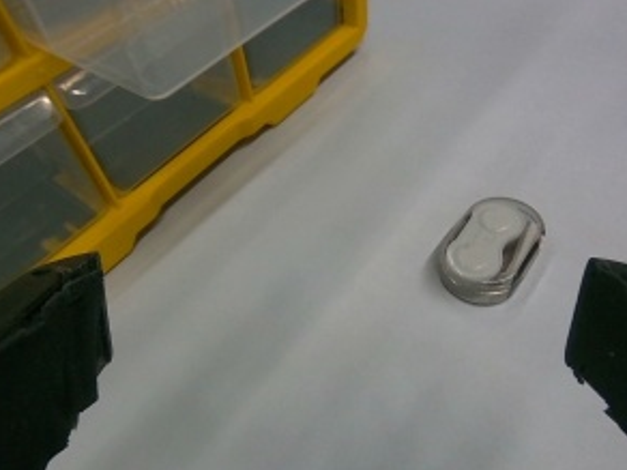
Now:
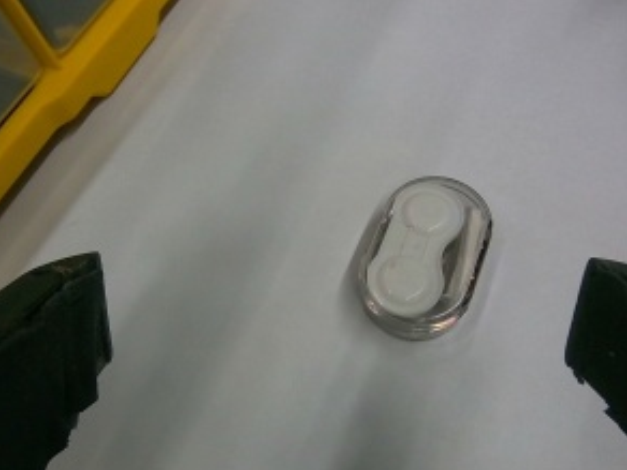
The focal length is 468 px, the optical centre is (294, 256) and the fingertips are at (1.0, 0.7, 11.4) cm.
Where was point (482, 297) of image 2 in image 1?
[531, 286]
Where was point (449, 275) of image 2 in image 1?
[508, 262]
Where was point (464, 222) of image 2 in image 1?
[524, 229]
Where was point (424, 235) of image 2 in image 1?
[492, 232]
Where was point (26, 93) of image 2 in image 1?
[227, 113]
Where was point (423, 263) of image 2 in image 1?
[489, 249]
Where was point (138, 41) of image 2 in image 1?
[301, 95]
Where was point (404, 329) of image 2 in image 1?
[469, 293]
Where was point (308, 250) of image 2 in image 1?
[405, 237]
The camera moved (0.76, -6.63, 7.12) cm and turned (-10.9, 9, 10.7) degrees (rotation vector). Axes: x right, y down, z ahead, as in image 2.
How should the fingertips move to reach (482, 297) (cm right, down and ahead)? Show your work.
In image 1: (531, 286)
Lens distortion: small
Without the rotation = (531, 286) rotated by (10.9, -9, -10.7) degrees = (441, 162)
Shift in y = 162 − 297 = -135 px
Pixels from centre = 162 − 256 = -94 px
Depth = (focal length × move down − pixels from centre × move ahead) ÷ shift = (468 × (-6.63) − (-94) × 7.12) ÷ (-135) = (-3102.84 − (-669.28)) ÷ (-135) = -2433.56 ÷ (-135) = 18.0 cm
Right of the camera = (x − centre x) × depth ÷ focal length = (482 − 294) × 18.0 ÷ 468 = 7.2 cm
Down from the camera = (y − centre y) × depth ÷ focal length = (297 − 256) × 18.0 ÷ 468 = 1.6 cm
Offset = (right, down, depth) − fingertips = (7.2, 1.6, 18.0) − (1.0, 0.7, 11.4) = (6.2, 0.9, 6.6) cm
Between the fingers? no
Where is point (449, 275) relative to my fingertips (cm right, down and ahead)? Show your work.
In image 1: (508, 262)
Lens distortion: small
Without the rotation = (508, 262) rotated by (10.9, -9, -10.7) degrees = (418, 142)
Shift in y = 142 − 275 = -133 px
Pixels from centre = 142 − 256 = -114 px
Depth = (focal length × move down − pixels from centre × move ahead) ÷ shift = (468 × (-6.63) − (-114) × 7.12) ÷ (-133) = (-3102.84 − (-811.68)) ÷ (-133) = -2291.16 ÷ (-133) = 17.2 cm
Right of the camera = (x − centre x) × depth ÷ focal length = (449 − 294) × 17.2 ÷ 468 = 5.7 cm
Down from the camera = (y − centre y) × depth ÷ focal length = (275 − 256) × 17.2 ÷ 468 = 0.7 cm
Offset = (right, down, depth) − fingertips = (5.7, 0.7, 17.2) − (1.0, 0.7, 11.4) = (4.7, 0.0, 5.8) cm
Between the fingers? no
